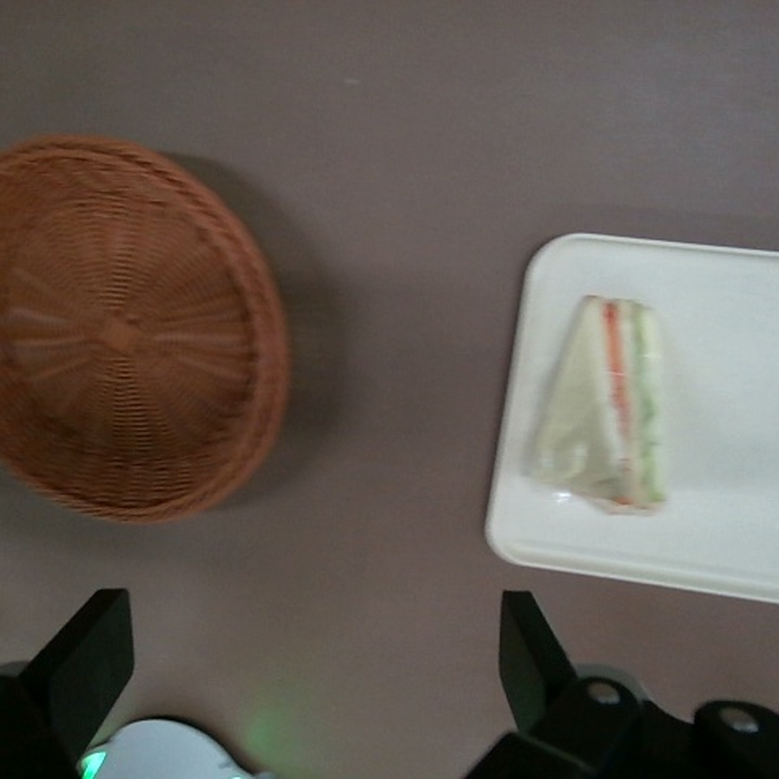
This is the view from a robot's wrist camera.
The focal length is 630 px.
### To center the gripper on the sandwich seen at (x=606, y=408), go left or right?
right

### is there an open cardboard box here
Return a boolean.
False

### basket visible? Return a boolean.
True

